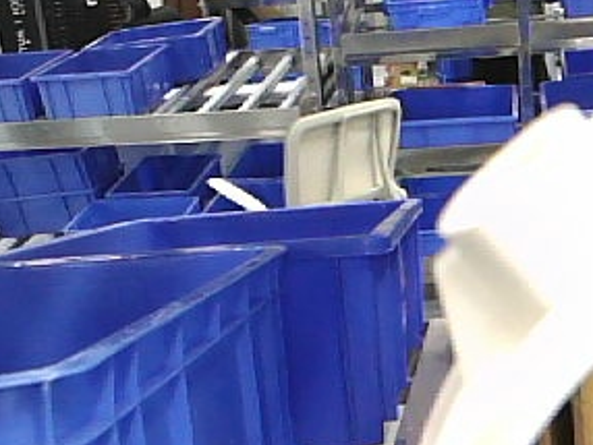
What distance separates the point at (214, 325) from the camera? 56.6 cm
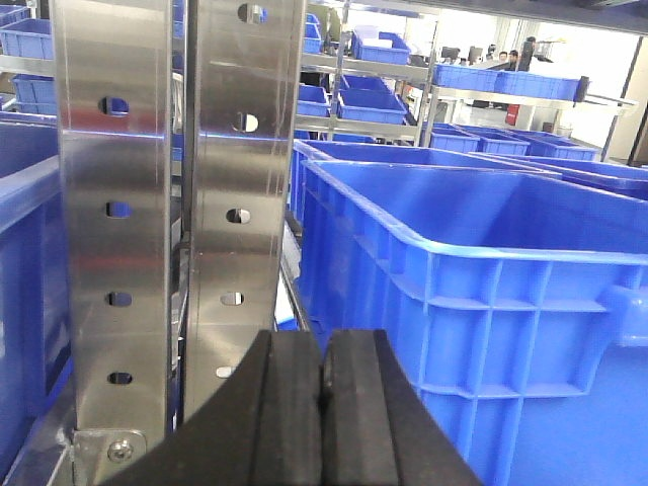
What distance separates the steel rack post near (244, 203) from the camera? 26.0 cm
